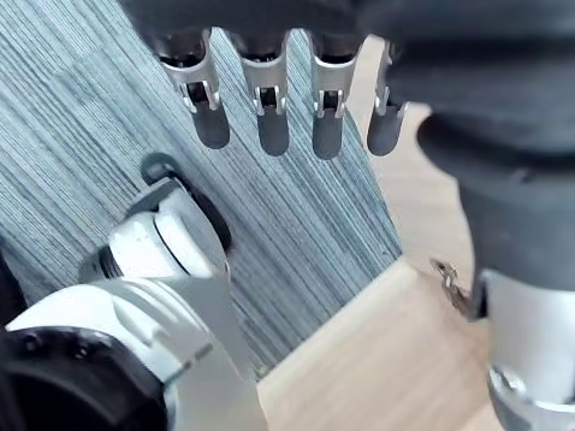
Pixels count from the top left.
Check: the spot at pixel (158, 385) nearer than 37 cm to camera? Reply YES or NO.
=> YES.
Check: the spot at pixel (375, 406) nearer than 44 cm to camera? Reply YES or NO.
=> NO.
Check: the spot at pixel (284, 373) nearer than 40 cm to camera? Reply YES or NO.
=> NO.
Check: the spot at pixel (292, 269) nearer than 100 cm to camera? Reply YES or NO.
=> YES.
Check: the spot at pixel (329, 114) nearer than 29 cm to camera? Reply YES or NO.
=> YES.
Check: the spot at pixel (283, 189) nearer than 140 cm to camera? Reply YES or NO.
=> YES.
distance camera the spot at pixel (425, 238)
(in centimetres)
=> About 59.6 cm from the camera.
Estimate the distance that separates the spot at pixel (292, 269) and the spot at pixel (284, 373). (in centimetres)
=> I'd say 19.0 cm.
